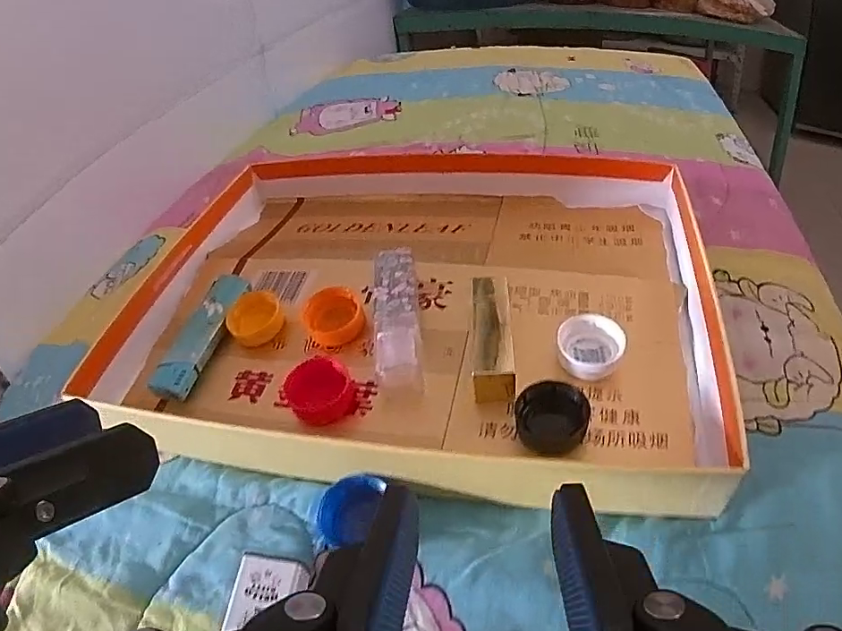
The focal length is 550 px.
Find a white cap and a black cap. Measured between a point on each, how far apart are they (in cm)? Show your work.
White cap: pixel (591, 347), depth ≈ 24.1 cm
Black cap: pixel (554, 419), depth ≈ 21.8 cm
Difference across the image ≈ 3.5 cm
Depth difference = 24.1 - 21.8 = 2.3 cm
Distance = √(difference across the image² + depth difference²) = √(3.5² + 2.3²) = 4.2 cm
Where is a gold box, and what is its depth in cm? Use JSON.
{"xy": [493, 338], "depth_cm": 23.4}
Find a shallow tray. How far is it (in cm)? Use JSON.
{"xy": [630, 490], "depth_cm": 18.1}
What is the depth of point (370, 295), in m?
0.28
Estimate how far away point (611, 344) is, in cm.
24.1
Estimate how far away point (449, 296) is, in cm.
27.7
